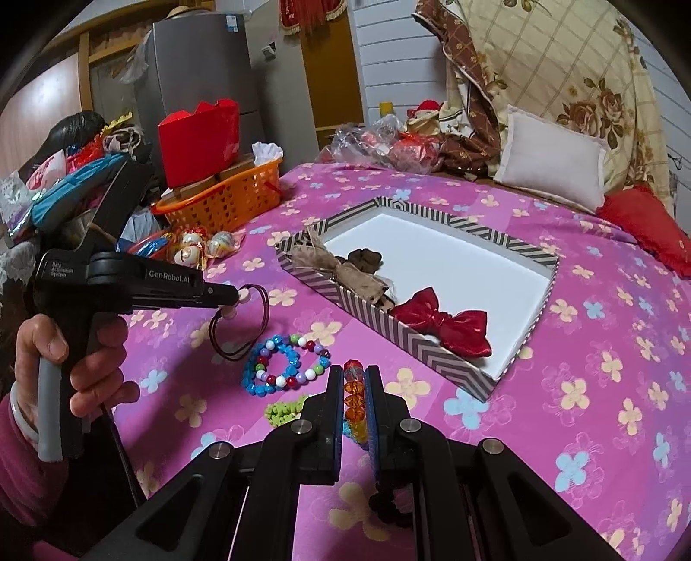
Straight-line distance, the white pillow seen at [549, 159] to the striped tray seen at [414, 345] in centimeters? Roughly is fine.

89 cm

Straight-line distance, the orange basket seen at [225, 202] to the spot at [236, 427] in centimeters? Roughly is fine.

48 cm

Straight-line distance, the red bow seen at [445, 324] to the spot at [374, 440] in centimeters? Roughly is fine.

18 cm

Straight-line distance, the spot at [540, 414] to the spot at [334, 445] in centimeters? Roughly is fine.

20 cm

